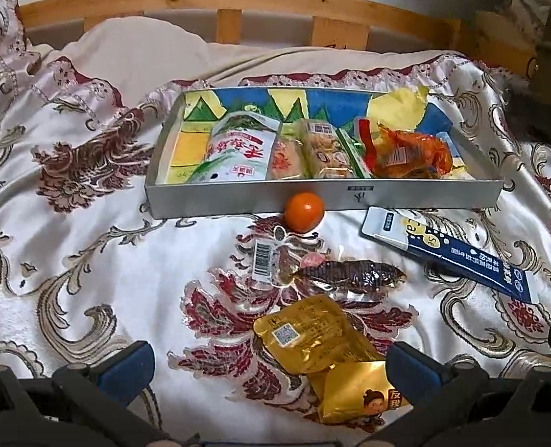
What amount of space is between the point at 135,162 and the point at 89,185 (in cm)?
6.2

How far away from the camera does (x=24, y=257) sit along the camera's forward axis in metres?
0.221

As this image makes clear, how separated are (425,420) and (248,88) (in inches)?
19.53

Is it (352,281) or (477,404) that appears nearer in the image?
(477,404)

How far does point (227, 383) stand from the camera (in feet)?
0.626

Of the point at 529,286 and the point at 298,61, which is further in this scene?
the point at 298,61

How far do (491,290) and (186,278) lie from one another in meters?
0.244

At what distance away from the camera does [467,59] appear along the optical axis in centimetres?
53.7

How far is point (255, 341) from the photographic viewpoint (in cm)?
21.9

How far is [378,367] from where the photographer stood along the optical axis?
18.1 centimetres

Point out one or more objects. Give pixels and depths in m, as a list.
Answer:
- wooden rail (219, 1): 0.588 m
- silver tray (235, 198): 0.302 m
- pillow (141, 50): 0.531 m
- blue-and-white snack box (449, 253): 0.281 m
- floral satin bedspread (23, 235): 0.234 m

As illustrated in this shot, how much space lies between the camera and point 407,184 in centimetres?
31.0

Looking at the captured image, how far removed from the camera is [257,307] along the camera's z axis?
0.779ft

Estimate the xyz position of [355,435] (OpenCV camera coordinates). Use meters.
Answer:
(0.042, 0.107, 0.159)

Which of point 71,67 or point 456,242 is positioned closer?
point 456,242

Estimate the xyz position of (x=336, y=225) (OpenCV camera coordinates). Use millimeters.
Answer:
(51, 2, 303)

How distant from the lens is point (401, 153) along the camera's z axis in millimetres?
340

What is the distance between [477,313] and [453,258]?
0.174 feet
